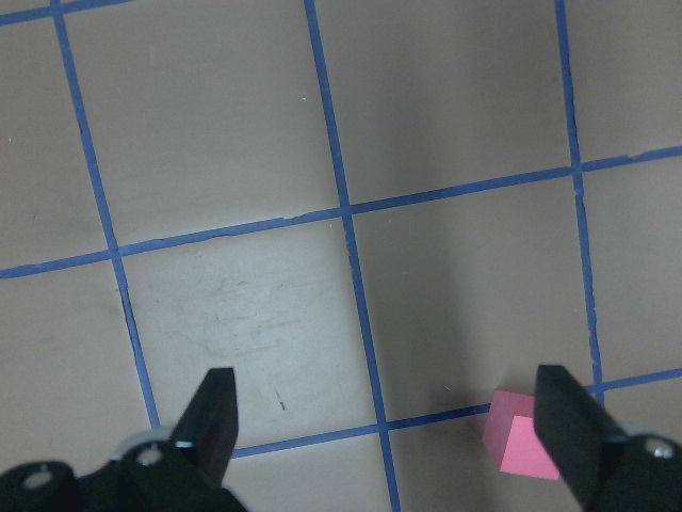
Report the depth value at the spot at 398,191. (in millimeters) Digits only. 503
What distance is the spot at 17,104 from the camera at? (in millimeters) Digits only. 479
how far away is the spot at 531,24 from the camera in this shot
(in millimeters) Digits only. 485
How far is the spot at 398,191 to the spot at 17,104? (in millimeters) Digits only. 380
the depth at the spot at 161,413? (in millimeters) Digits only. 528
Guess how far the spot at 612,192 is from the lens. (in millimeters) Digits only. 511
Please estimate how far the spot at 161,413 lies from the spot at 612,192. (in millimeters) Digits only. 524
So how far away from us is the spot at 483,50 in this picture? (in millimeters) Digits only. 487
